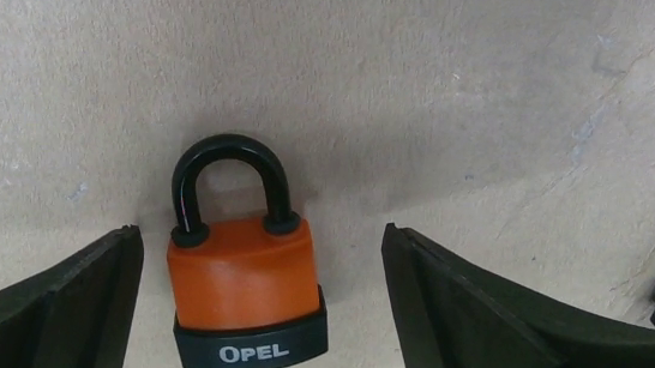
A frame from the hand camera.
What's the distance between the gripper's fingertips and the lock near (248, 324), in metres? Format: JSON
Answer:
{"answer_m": 0.027}
